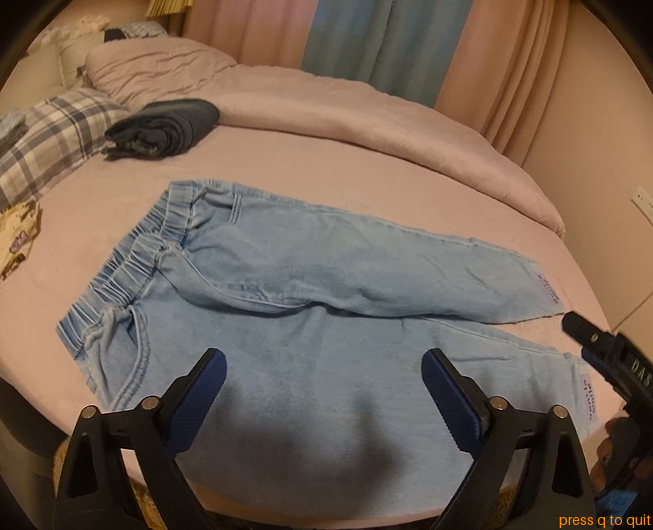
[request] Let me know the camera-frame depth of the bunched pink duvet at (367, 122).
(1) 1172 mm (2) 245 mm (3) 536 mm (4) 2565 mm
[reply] 3
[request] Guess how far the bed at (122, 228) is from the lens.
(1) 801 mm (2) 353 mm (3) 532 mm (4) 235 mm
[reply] 4
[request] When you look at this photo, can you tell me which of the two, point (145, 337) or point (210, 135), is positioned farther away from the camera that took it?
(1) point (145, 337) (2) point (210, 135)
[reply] 2
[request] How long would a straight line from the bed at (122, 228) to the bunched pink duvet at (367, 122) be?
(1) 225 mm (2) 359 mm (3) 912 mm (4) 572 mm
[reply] 4
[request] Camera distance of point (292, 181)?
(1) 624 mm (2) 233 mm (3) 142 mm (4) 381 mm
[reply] 4
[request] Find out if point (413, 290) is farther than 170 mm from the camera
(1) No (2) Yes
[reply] 2
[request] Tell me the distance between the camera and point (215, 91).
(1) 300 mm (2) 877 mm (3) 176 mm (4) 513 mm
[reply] 4
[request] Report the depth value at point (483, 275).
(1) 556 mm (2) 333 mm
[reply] 2
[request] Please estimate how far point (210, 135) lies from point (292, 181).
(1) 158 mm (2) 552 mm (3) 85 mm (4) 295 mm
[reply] 4
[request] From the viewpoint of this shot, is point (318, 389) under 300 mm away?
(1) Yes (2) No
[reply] 1
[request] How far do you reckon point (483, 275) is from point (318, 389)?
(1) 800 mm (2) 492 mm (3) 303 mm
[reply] 3
